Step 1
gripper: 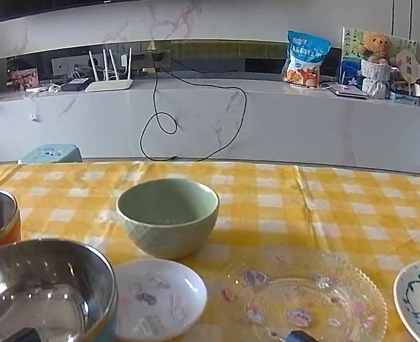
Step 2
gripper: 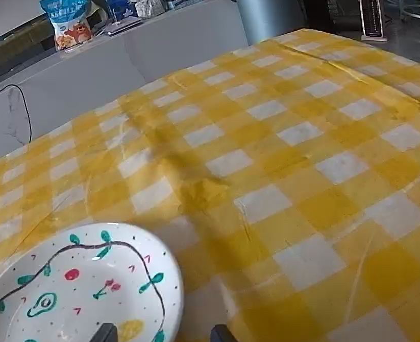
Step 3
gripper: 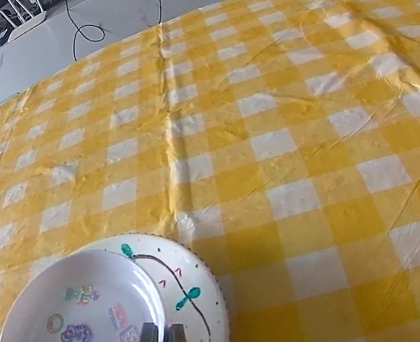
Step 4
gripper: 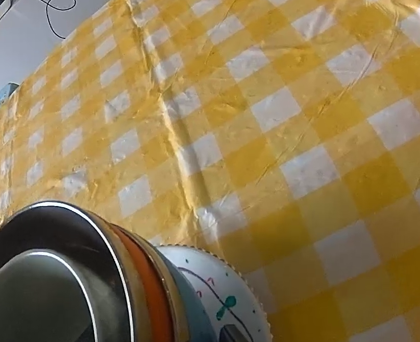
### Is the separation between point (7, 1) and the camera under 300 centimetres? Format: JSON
{"estimate": true}

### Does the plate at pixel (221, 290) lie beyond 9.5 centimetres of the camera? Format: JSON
{"estimate": true}

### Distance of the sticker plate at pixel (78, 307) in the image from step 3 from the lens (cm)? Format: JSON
{"estimate_cm": 17.4}

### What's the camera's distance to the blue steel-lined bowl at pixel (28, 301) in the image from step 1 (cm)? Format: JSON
{"estimate_cm": 24.6}

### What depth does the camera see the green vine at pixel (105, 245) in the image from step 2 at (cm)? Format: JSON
{"estimate_cm": 23.7}

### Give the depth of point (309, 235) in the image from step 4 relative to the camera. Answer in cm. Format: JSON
{"estimate_cm": 21.0}

